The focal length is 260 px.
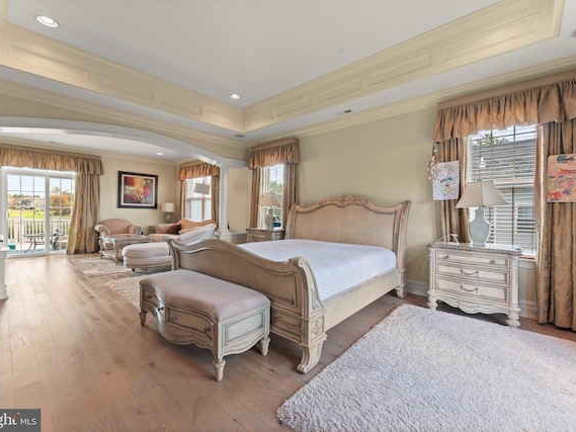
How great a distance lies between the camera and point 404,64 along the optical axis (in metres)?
3.00

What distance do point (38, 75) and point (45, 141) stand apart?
4.53 meters

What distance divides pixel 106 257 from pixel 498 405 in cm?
739

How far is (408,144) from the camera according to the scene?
141 inches

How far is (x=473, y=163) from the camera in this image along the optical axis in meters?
3.17

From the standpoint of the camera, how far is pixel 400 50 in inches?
118

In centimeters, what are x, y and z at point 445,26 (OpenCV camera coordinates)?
(163, -195, 264)

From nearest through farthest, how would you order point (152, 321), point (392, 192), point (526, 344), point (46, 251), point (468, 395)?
point (468, 395)
point (526, 344)
point (152, 321)
point (392, 192)
point (46, 251)

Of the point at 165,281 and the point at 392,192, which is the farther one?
the point at 392,192

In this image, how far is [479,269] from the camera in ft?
8.80

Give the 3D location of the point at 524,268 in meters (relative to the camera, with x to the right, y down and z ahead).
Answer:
(2.61, 0.58, 2.80)

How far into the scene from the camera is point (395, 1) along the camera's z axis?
2332 mm

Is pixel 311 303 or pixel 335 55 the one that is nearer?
pixel 311 303

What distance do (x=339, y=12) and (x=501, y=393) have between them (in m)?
3.30

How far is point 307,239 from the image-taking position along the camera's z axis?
14.1 feet

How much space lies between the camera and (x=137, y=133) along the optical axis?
414cm

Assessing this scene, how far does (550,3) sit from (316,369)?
360 centimetres

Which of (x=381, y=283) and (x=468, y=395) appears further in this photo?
(x=381, y=283)

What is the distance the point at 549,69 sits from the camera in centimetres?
259

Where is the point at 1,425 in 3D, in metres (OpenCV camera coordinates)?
(-1.52, 1.11, 1.43)

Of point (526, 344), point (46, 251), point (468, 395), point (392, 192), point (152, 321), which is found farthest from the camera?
point (46, 251)

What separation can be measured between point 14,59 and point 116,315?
2907 millimetres

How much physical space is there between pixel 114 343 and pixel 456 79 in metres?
4.36
